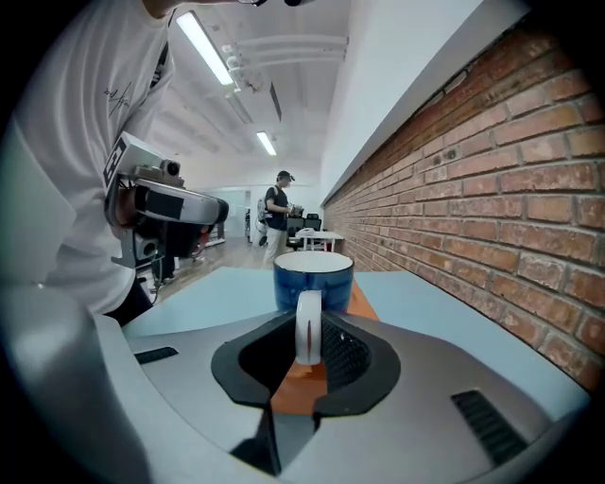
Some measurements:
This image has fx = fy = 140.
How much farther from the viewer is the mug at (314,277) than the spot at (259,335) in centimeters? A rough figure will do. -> 4
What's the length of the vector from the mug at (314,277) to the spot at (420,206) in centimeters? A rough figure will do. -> 59
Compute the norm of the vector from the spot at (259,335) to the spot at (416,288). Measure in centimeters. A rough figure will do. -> 49
